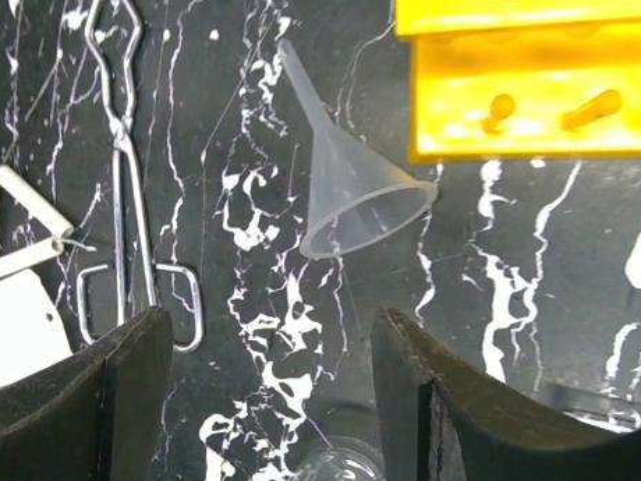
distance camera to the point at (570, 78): 0.254m.
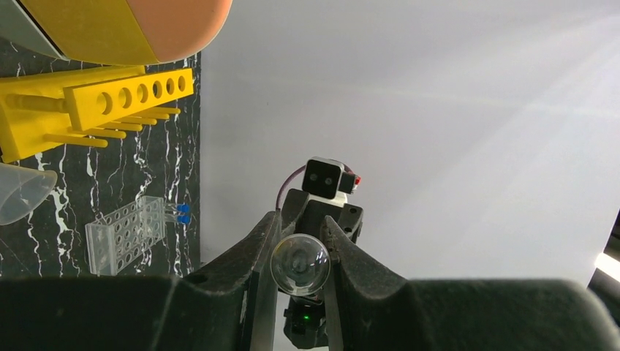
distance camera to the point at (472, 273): 0.766m.
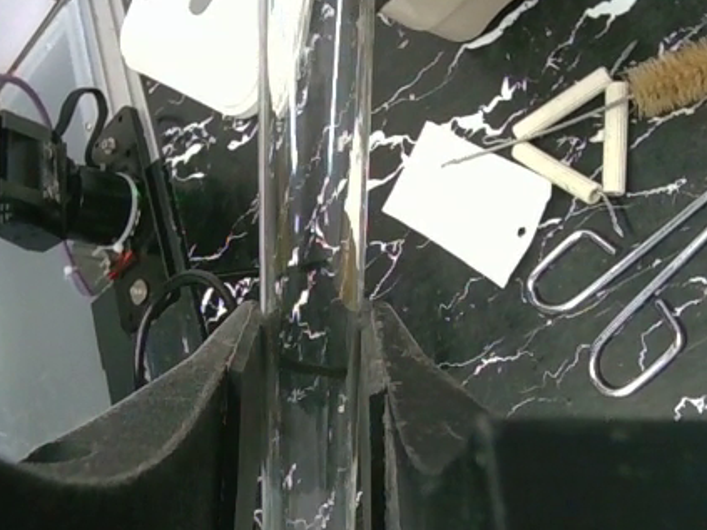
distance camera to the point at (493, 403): 0.376m.
